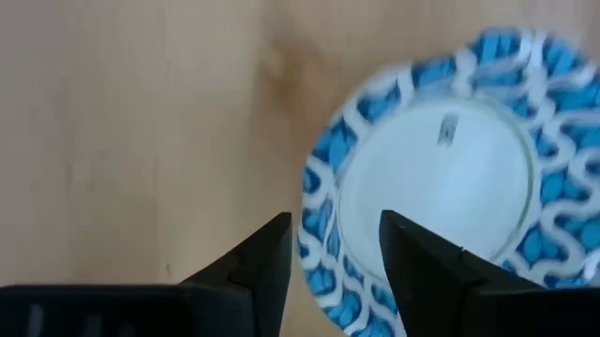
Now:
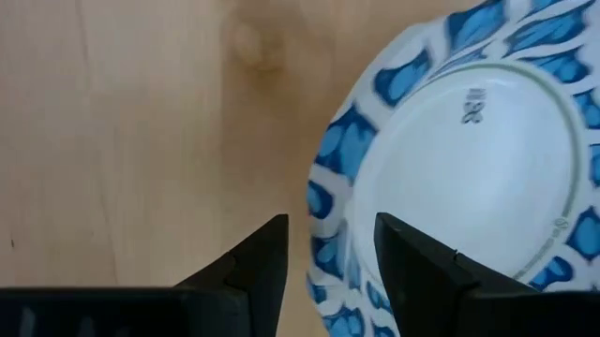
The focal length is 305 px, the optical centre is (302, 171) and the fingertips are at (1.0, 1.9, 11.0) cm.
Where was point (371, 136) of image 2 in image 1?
[352, 140]
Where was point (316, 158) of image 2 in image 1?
[312, 151]
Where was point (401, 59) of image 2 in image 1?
[379, 88]
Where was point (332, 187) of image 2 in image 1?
[320, 173]
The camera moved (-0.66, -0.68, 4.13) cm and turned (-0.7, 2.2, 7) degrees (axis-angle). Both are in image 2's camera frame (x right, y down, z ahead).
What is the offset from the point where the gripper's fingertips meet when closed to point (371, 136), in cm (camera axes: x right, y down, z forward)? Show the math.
Same point in image 1: (352, 140)
Lens distortion: small
With the camera's turn undone = (352, 140) rotated by (0.7, -2.2, -7) degrees = (336, 131)
Disparity in x = 336 − 371 = -35 px
Pixels from centre = 336 − 302 = 34 px
Depth = (focal length × move right − pixels from centre × move ahead) ÷ disparity = (305 × (-0.66) − 34 × 4.13) ÷ (-35) = (-201.3 − 140.42) ÷ (-35) = -341.72 ÷ (-35) = 9.8 cm
Right of the camera = (x − centre x) × depth ÷ focal length = (371 − 302) × 9.8 ÷ 305 = 2.2 cm
Down from the camera = (y − centre y) × depth ÷ focal length = (136 − 171) × 9.8 ÷ 305 = -1.1 cm
From the fingertips = (right, down, depth) − fingertips = (2.2, -1.1, 9.8) − (1.0, 1.9, 11.0) = (1.2, -3.0, -1.2) cm
Between the fingers? no
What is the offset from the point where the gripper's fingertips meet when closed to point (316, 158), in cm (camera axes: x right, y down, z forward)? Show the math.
Same point in image 1: (312, 151)
Lens distortion: small
With the camera's turn undone = (312, 151) rotated by (0.7, -2.2, -7) degrees = (298, 147)
Disparity in x = 298 − 316 = -18 px
Pixels from centre = 298 − 302 = -4 px
Depth = (focal length × move right − pixels from centre × move ahead) ÷ disparity = (305 × (-0.66) − (-4) × 4.13) ÷ (-18) = (-201.3 − (-16.52)) ÷ (-18) = -184.78 ÷ (-18) = 10.3 cm
Right of the camera = (x − centre x) × depth ÷ focal length = (316 − 302) × 10.3 ÷ 305 = 0.5 cm
Down from the camera = (y − centre y) × depth ÷ focal length = (158 − 171) × 10.3 ÷ 305 = -0.4 cm
From the fingertips = (right, down, depth) − fingertips = (0.5, -0.4, 10.3) − (1.0, 1.9, 11.0) = (-0.5, -2.3, -0.7) cm
Between the fingers? no
